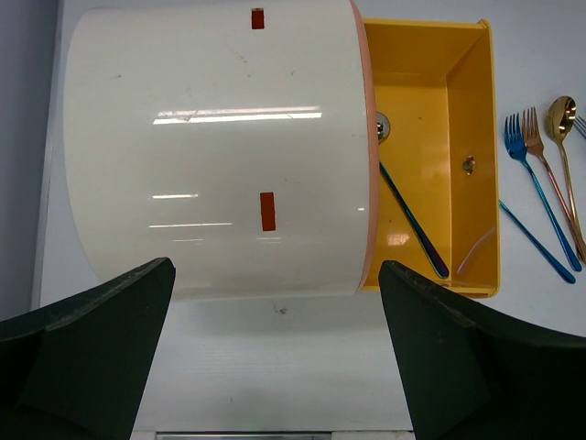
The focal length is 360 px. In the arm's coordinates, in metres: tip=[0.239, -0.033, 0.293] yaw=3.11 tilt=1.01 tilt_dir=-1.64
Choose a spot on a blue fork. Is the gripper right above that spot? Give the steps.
Blue fork: at (547, 203)
Where the gripper would land: (273, 268)
Gap right in the picture ≈ 0.347 m
Gap up in the picture ≈ 0.083 m
Picture right, in the arm's axes = (cos(yaw), sin(yaw)) = (cos(3.11), sin(3.11)) = (-1.000, 0.032)
Picture up, in the arm's axes = (-sin(yaw), cos(yaw)) = (-0.032, -1.000)
Move = gap right × picture right + gap up × picture up = 0.347 × (-1.000, 0.032) + 0.083 × (-0.032, -1.000) = (-0.350, -0.072) m
New position = tip + move = (0.239, -0.033) + (-0.350, -0.072) = (-0.111, -0.105) m
Length of the move = √((-0.350)² + (-0.072)²) = 0.357 m
Lined up (within 0.02 m)? 0.357 ≥ 0.02, so no
